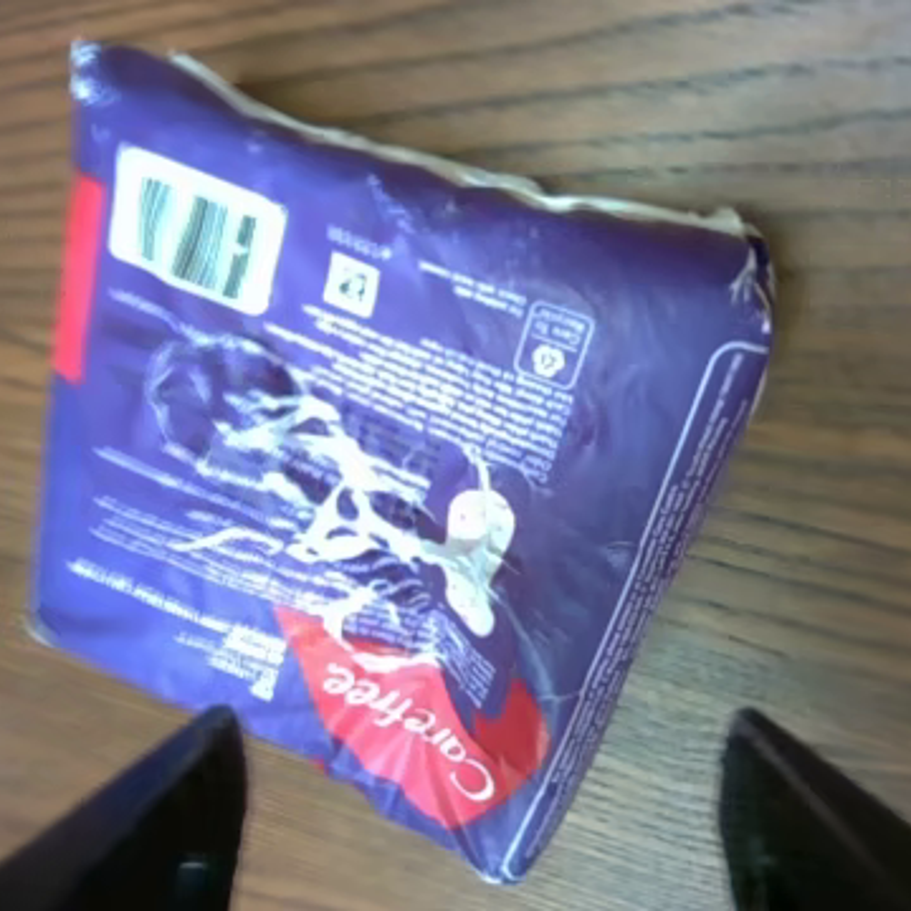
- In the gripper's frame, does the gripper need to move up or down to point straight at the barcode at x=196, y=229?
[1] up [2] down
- [1]
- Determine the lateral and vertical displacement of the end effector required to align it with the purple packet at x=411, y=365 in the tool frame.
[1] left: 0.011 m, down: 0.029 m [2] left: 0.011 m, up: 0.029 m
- [2]
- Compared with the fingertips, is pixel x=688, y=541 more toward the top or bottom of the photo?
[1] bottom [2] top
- [2]
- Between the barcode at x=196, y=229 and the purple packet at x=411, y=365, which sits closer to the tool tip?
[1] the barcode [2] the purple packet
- [2]
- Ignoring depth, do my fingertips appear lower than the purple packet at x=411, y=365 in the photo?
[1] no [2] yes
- [2]
